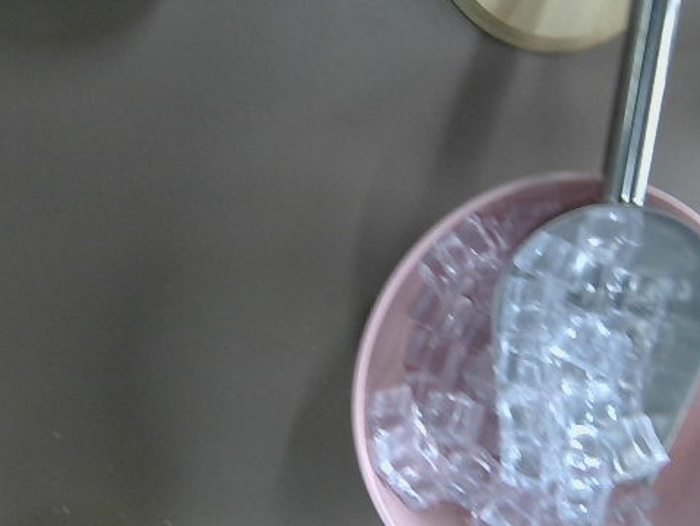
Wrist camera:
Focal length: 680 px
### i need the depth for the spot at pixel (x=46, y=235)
Somewhere near 35.3 centimetres.

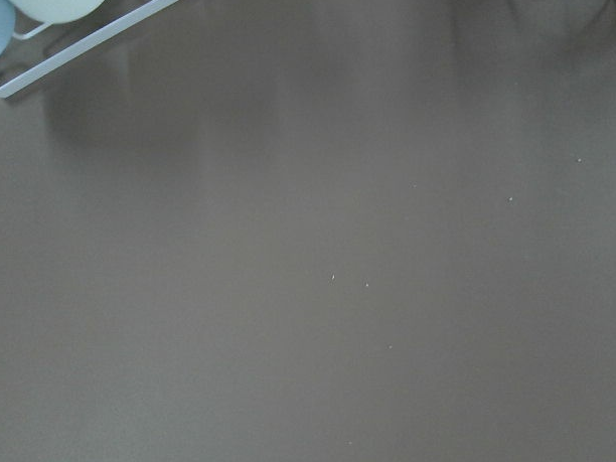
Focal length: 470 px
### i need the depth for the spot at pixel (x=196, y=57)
Somewhere near 36.3 centimetres.

